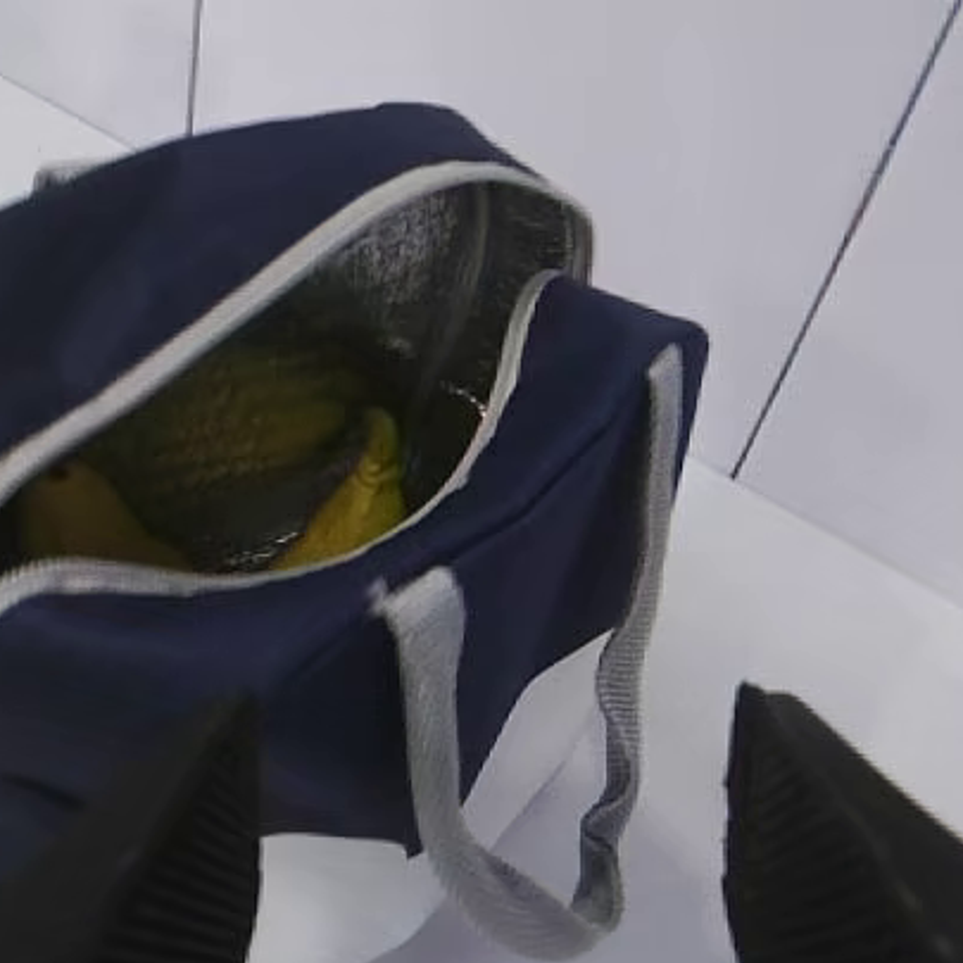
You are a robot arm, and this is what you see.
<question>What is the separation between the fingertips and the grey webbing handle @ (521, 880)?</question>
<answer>15.3 centimetres</answer>
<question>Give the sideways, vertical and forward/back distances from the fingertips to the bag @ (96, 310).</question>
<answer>8.8 centimetres to the left, 0.7 centimetres up and 17.0 centimetres forward</answer>
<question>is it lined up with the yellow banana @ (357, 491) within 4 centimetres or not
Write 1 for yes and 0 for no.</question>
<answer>0</answer>
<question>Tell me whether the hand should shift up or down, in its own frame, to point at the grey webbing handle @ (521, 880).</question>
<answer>down</answer>
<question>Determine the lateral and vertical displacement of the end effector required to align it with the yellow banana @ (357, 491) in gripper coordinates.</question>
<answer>4.5 centimetres to the left and 9.7 centimetres down</answer>
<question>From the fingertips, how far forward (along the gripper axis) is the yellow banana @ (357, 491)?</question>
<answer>31.0 centimetres</answer>
